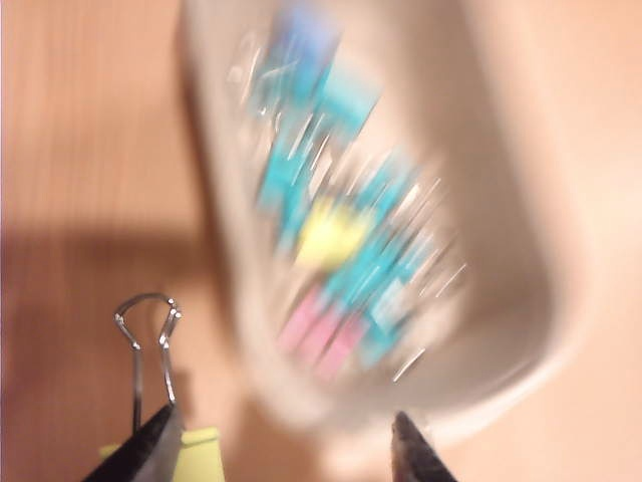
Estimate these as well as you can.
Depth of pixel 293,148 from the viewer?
0.195 metres
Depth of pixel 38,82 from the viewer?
0.189 metres
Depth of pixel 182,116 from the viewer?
0.199 metres
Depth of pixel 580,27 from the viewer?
0.266 metres
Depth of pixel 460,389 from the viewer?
0.189 metres
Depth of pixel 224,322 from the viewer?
0.178 metres
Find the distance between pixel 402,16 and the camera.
0.203 metres
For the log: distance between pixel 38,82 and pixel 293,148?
0.108 metres
